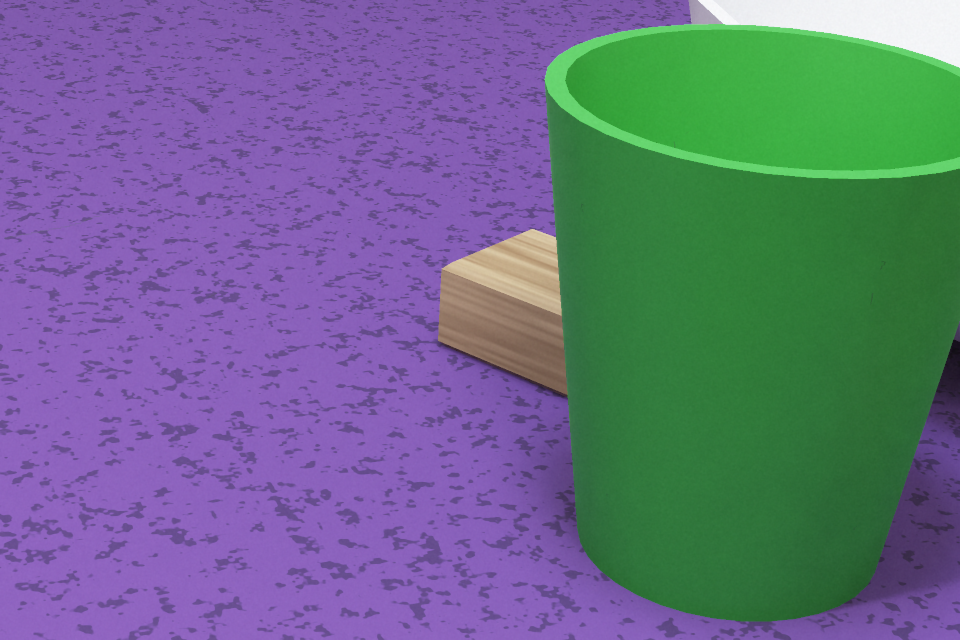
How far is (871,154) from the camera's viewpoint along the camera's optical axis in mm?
311

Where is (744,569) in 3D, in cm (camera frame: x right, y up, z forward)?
(3.9, -3.7, 28.9)

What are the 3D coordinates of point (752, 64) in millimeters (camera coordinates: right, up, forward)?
(44, 41, 314)

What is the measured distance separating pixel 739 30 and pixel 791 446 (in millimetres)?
74

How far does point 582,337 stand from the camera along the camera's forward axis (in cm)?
28.7

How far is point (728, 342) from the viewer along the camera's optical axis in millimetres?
268

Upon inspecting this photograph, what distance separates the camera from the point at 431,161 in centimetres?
46.6

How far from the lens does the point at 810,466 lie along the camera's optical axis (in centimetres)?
27.9

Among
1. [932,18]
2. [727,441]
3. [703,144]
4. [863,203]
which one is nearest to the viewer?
[863,203]

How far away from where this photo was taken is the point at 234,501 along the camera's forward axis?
0.318 m

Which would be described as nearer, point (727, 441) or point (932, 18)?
point (727, 441)

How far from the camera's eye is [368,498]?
321mm

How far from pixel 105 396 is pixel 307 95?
0.569ft

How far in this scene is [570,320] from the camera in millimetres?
291

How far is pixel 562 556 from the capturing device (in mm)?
308

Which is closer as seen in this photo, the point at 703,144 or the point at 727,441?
the point at 727,441

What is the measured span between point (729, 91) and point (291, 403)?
0.318 ft

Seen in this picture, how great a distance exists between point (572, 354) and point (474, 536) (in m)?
0.038

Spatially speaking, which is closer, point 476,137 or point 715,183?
point 715,183

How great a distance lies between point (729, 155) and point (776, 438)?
0.061 meters

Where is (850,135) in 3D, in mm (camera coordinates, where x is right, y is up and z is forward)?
(59, 30, 313)

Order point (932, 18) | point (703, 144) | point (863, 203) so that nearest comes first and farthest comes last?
point (863, 203) → point (703, 144) → point (932, 18)

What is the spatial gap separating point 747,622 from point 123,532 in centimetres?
9.8
